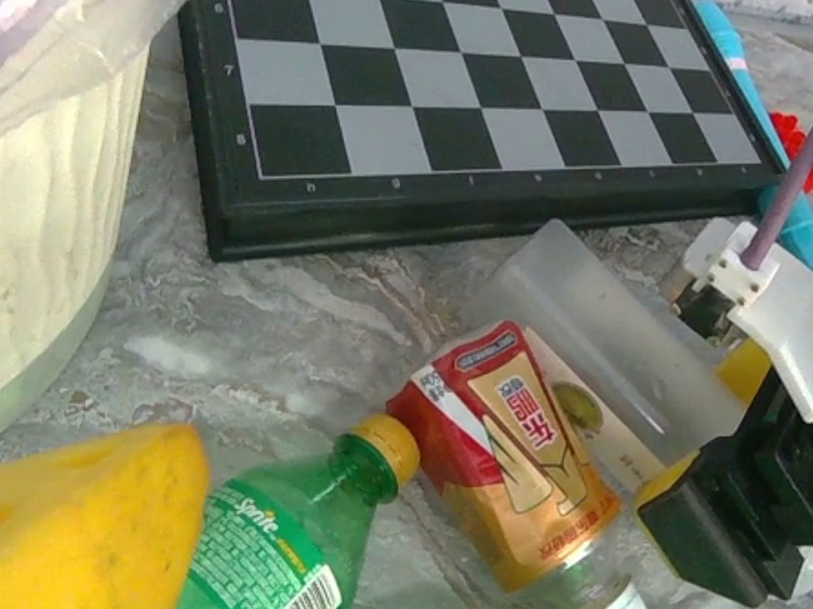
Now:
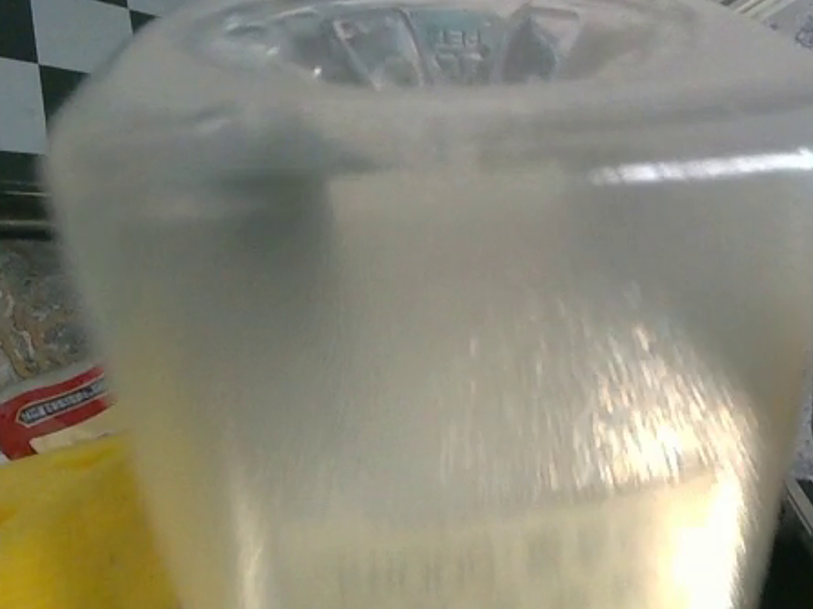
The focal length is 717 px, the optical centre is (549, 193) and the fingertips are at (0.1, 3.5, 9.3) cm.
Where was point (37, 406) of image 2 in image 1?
[466, 356]
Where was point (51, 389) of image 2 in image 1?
[473, 344]
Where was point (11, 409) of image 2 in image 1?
[451, 359]
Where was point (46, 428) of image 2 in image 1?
[475, 372]
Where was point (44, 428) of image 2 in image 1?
[475, 372]
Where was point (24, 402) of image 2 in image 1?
[458, 354]
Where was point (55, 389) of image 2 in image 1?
[475, 344]
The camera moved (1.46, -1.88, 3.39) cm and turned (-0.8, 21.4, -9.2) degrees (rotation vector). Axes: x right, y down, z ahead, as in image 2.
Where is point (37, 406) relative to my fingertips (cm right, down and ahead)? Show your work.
Match in image 1: (466, 356)
Lens distortion: too large to triangulate
Depth ≈ 21.7 cm
Right of the camera ≈ -15.7 cm
Down from the camera ≈ 6.5 cm
Offset = (right, down, depth) - fingertips = (-15.7, 6.5, 21.7) - (0.1, 3.5, 9.3) = (-15.8, 3.0, 12.4) cm
Between the fingers? no
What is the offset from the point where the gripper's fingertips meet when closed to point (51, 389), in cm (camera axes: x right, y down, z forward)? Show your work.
Match in image 1: (473, 344)
Lens distortion: too large to triangulate
Depth ≈ 22.2 cm
Right of the camera ≈ -15.6 cm
Down from the camera ≈ 6.2 cm
Offset = (right, down, depth) - fingertips = (-15.6, 6.2, 22.2) - (0.1, 3.5, 9.3) = (-15.7, 2.7, 12.9) cm
Between the fingers? no
